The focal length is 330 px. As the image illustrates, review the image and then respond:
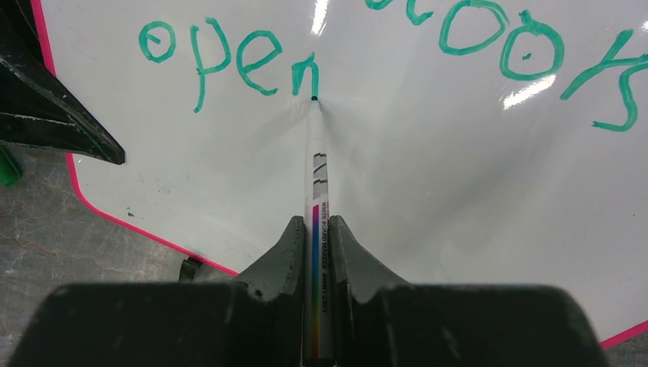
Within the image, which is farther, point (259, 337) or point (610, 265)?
point (610, 265)

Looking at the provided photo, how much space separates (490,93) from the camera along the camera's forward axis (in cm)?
15.3

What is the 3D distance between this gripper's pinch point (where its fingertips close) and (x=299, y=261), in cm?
5.4

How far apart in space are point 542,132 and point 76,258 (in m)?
0.378

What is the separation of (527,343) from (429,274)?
21.5 centimetres

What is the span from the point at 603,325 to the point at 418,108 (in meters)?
0.203

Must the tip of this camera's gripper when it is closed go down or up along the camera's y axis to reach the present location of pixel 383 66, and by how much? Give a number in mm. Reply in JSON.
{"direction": "up", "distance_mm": 74}

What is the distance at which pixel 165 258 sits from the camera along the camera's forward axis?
1.023 ft

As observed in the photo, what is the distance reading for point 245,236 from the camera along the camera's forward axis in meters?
0.259

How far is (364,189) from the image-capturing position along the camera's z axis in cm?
20.3

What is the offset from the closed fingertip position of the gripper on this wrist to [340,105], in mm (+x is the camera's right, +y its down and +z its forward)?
(11, -59, 26)

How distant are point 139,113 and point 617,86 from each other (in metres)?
0.256

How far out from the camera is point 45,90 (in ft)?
0.680

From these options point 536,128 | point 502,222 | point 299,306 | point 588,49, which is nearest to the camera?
point 299,306

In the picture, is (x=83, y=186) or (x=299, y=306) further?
(x=83, y=186)

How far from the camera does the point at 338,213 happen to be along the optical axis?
22.0cm

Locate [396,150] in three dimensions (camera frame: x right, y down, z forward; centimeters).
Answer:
(4.1, -1.9, 18.2)

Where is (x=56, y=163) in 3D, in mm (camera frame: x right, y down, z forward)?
(-248, -20, 305)

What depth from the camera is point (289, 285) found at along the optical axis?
7.7 cm

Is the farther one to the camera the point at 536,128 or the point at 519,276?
the point at 519,276

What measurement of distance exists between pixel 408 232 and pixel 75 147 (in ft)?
0.792

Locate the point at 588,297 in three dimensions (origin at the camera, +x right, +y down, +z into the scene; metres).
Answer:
(0.171, 0.072, 0.210)

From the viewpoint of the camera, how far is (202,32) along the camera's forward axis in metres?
0.171

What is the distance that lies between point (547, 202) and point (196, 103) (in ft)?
0.682

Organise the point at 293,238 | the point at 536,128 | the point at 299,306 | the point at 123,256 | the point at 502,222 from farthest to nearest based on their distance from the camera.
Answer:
the point at 123,256 → the point at 502,222 → the point at 536,128 → the point at 293,238 → the point at 299,306

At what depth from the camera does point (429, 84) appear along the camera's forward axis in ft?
0.516

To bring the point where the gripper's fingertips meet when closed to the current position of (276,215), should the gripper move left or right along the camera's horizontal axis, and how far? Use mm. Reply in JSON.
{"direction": "left", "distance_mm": 32}
